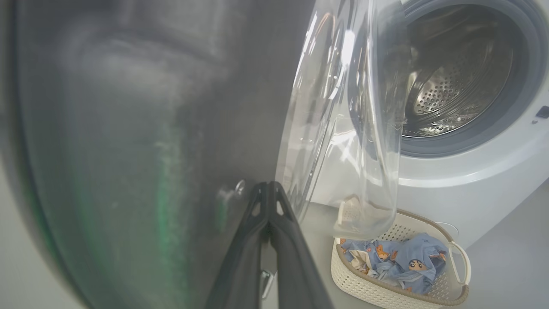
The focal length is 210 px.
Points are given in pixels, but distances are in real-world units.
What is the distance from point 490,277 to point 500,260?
7.7cm

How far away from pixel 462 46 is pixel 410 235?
18.27 inches

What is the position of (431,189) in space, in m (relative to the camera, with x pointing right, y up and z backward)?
(0.378, -0.100, -0.501)

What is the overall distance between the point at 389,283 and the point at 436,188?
0.245m

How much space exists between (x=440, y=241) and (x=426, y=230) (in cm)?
4.7

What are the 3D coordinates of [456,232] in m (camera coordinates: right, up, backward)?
(0.474, -0.219, -0.532)

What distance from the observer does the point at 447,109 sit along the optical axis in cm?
43.5

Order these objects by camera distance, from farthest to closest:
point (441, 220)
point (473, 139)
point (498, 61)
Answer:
point (441, 220) > point (473, 139) > point (498, 61)

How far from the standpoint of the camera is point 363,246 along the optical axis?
547 millimetres

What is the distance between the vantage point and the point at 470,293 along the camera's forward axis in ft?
1.662

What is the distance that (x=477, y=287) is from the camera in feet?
1.698

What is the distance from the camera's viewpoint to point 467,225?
20.20 inches

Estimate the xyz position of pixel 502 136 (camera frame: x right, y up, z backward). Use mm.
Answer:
(449, 24, -395)

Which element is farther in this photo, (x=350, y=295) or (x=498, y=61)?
(x=350, y=295)

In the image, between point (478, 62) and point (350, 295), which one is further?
point (350, 295)

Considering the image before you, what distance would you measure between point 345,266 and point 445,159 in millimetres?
336

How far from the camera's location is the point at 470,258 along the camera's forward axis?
0.563 m

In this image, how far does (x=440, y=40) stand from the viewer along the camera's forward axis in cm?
36.9

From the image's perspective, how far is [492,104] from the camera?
1.275 feet

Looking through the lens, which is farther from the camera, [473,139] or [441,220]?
[441,220]

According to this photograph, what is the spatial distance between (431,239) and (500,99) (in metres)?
0.344

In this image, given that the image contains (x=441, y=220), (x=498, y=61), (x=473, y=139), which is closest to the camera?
(x=498, y=61)

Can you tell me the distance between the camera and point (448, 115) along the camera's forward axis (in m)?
0.438
